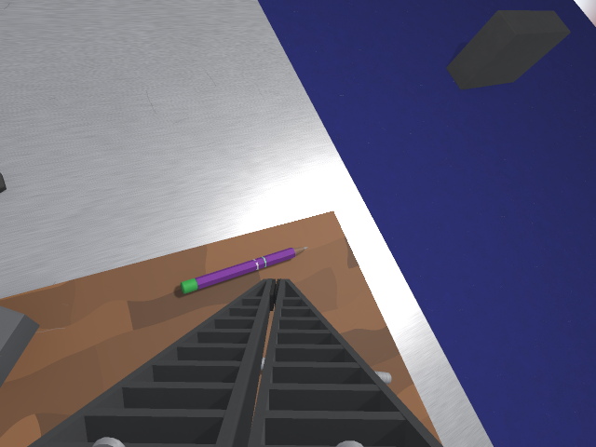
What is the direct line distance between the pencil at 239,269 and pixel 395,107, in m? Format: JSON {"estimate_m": 1.88}
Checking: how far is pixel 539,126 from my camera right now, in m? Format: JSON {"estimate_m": 2.43}
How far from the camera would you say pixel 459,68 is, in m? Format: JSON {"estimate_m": 2.25}
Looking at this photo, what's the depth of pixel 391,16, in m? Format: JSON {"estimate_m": 2.35}
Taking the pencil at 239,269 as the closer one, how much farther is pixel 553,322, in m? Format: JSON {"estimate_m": 1.43}
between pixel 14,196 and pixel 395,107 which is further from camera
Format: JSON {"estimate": "pixel 395,107"}
